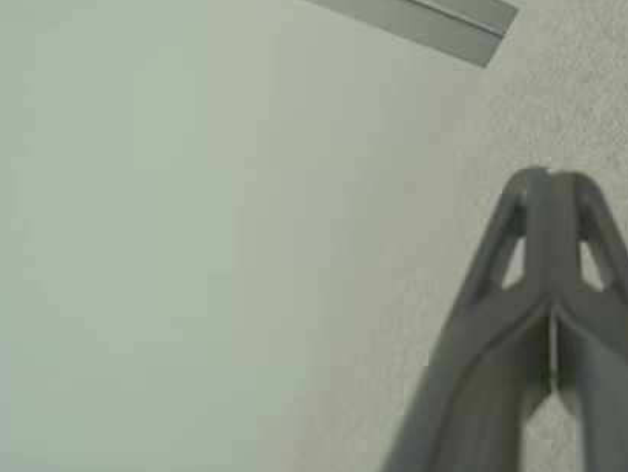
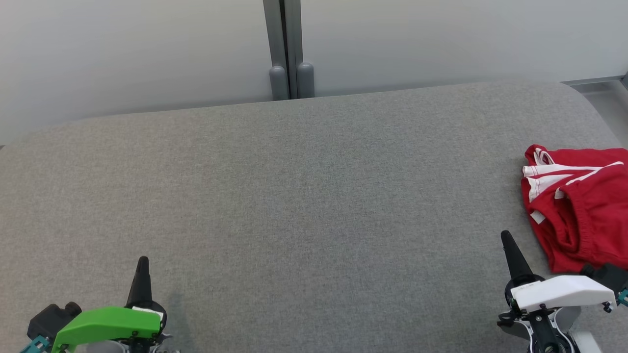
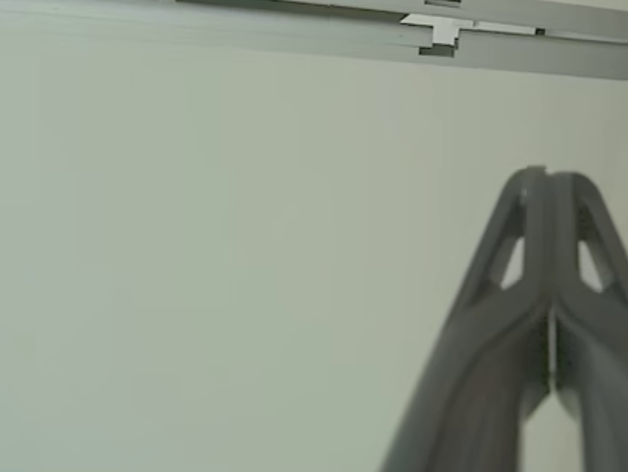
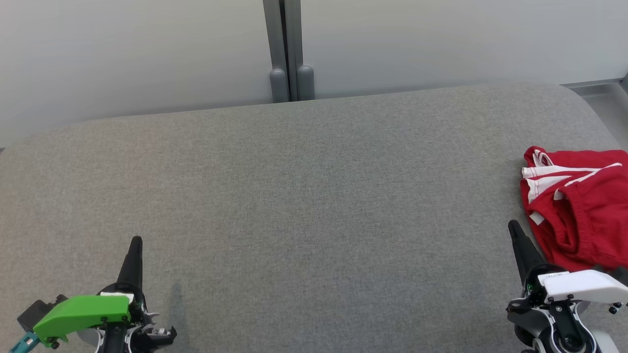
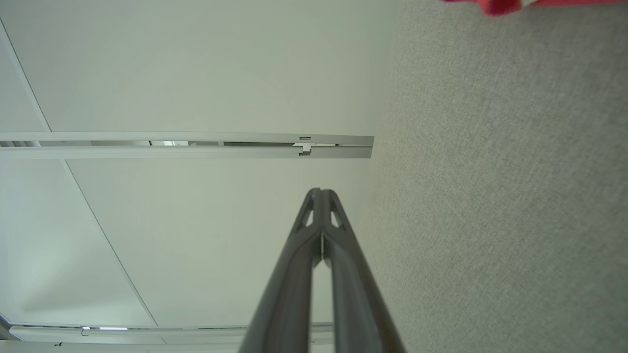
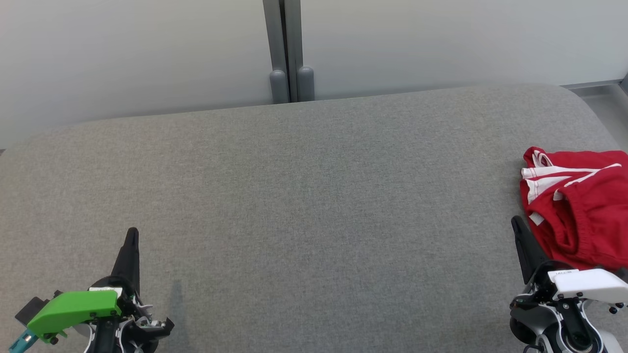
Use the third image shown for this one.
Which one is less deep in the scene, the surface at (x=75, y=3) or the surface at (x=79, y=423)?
The surface at (x=75, y=3)

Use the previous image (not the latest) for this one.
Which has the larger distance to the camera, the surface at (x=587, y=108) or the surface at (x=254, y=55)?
The surface at (x=254, y=55)

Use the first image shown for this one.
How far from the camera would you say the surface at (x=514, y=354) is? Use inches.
2.9 inches

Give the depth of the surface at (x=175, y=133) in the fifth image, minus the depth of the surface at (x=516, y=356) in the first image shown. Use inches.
20.7 inches

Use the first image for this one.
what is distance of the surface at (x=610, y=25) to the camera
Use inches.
11.2 inches

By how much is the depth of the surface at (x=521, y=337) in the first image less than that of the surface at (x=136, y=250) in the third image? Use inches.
27.7 inches

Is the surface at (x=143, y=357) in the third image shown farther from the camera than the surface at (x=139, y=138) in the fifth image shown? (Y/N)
Y

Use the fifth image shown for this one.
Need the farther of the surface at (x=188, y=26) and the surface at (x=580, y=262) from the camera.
The surface at (x=188, y=26)

